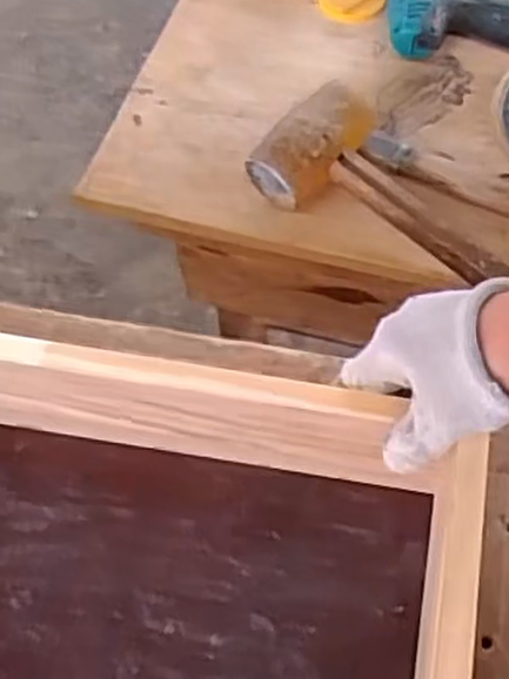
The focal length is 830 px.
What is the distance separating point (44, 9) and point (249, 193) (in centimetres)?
128.4

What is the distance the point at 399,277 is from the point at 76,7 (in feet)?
4.531

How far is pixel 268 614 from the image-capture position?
19.53 inches

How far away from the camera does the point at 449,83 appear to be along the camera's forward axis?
0.727 m

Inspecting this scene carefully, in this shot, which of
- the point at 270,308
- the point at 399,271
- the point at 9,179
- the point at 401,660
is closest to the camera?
the point at 401,660

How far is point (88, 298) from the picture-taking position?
149.2 centimetres

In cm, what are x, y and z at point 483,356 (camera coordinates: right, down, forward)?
(10.5, 0.7, 37.7)

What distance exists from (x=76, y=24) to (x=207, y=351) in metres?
1.406

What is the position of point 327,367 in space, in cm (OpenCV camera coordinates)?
(4.9, 1.6, 55.7)

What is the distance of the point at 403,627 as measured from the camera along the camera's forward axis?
0.488m

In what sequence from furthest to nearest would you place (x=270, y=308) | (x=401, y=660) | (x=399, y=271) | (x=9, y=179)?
(x=9, y=179) > (x=270, y=308) > (x=399, y=271) > (x=401, y=660)

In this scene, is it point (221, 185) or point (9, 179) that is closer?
point (221, 185)

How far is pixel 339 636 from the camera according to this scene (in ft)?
1.607

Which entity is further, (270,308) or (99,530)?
(270,308)

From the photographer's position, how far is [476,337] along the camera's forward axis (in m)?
0.380

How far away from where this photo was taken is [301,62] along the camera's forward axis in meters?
0.727

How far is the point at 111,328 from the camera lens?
1.900 ft

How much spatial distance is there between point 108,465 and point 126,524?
37 mm

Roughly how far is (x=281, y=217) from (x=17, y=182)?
1.026 m

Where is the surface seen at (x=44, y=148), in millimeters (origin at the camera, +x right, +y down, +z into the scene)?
(-391, -367, 1621)

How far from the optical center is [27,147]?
1635mm

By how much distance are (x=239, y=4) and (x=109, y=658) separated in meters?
0.571
